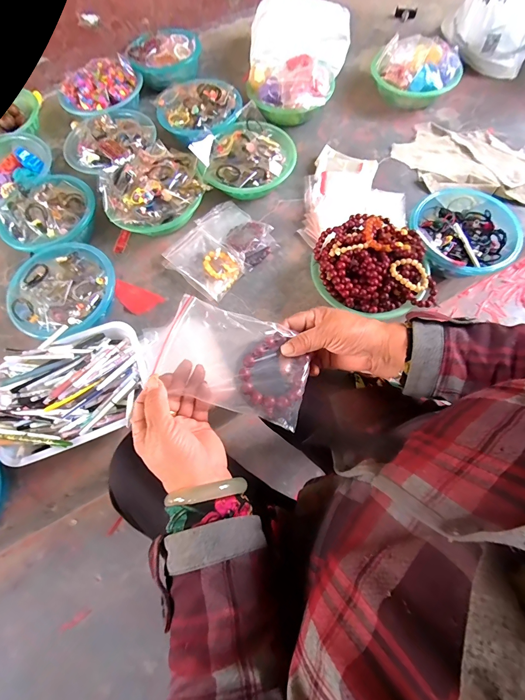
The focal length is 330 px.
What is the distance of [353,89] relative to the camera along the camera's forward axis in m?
1.044

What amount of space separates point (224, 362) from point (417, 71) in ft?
3.085

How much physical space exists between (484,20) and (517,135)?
0.355 meters

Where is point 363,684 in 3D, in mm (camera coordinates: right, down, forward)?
(51, 169, 167)

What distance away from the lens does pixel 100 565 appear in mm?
734

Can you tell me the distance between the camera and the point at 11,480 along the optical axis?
0.614m

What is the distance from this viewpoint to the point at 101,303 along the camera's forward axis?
0.710 m

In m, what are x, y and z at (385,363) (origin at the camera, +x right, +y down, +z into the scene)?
(0.135, 0.015, 0.363)

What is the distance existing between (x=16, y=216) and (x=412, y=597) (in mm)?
968

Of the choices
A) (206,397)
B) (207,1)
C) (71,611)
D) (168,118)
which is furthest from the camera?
(207,1)

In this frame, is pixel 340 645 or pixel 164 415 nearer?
pixel 340 645

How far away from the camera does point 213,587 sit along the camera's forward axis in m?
0.256

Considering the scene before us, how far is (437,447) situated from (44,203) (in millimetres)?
907

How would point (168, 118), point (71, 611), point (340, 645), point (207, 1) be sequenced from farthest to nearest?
point (207, 1), point (168, 118), point (71, 611), point (340, 645)

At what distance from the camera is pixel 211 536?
26.9 centimetres

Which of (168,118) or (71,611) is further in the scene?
(168,118)

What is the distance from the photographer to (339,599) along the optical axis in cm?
20.8

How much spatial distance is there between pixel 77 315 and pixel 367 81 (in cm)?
110.4

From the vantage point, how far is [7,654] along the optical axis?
68.7cm

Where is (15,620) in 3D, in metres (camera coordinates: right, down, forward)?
(-0.530, 0.579, 0.708)

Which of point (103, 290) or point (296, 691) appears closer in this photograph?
point (296, 691)

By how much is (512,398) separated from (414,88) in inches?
40.13

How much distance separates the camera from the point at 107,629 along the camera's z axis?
2.282 ft
